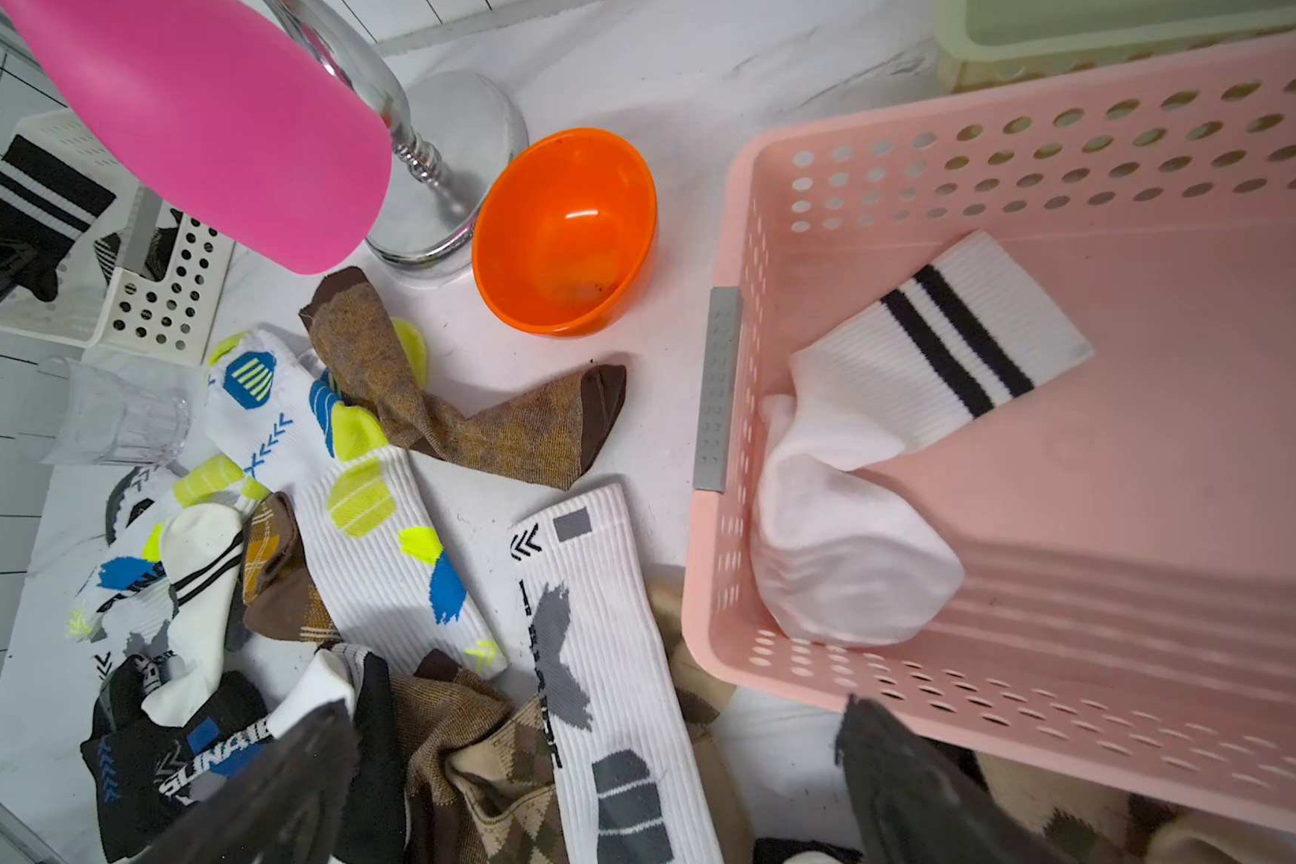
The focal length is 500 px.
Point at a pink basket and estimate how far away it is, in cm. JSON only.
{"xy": [1058, 682], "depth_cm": 21.1}
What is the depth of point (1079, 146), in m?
0.19
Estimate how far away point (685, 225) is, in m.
0.31
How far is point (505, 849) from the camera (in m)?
0.24
